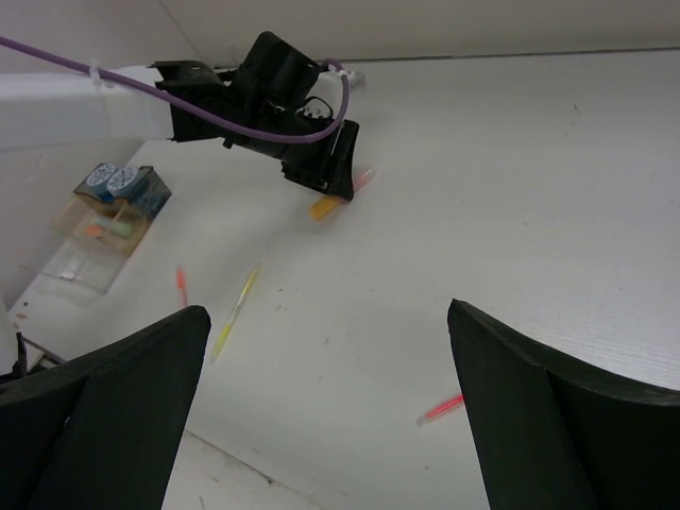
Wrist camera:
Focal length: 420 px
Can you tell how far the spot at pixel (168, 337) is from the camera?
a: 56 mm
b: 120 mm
b
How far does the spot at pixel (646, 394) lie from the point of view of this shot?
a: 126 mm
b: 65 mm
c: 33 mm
b
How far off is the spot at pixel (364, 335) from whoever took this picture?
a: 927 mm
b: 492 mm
b
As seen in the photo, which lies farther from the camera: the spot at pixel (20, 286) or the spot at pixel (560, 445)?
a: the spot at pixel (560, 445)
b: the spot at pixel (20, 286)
b
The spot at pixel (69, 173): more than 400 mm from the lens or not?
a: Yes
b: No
a
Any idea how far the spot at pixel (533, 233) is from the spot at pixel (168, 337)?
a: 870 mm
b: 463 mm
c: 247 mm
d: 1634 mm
b
